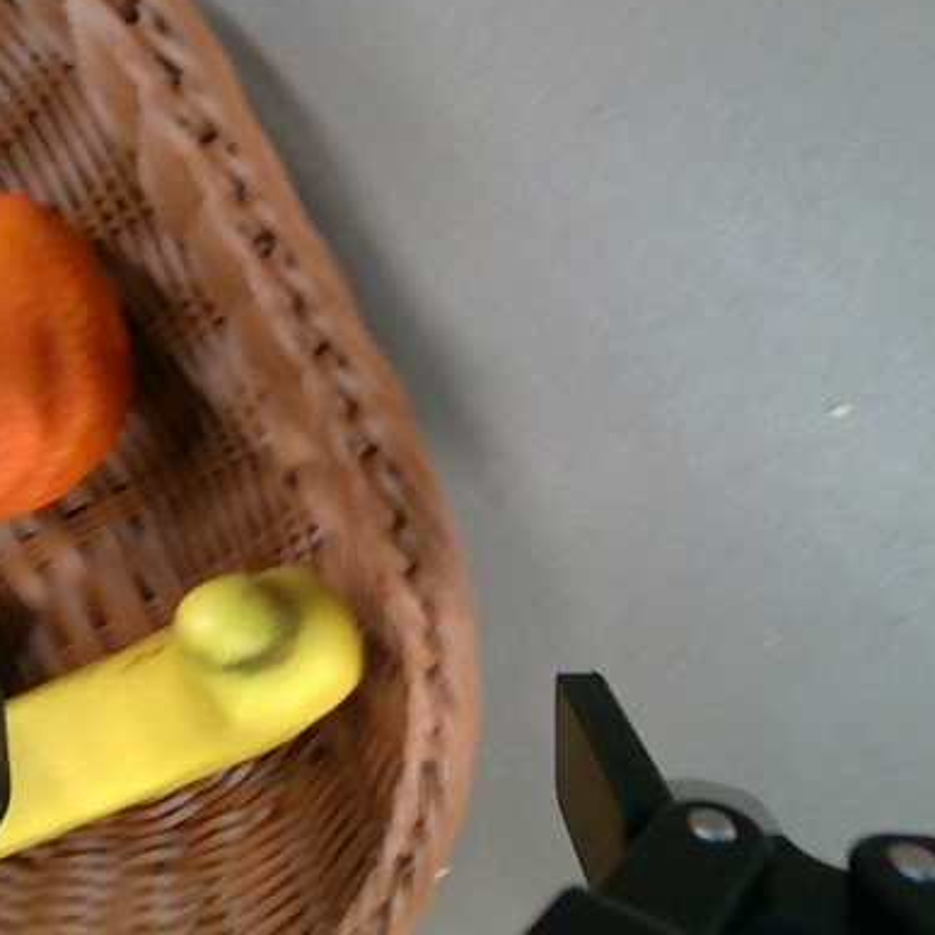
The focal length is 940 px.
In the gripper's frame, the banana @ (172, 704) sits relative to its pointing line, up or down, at 2.5 centimeters down.
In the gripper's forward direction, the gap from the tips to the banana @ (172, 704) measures 4.8 centimeters.
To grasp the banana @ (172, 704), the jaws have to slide left.
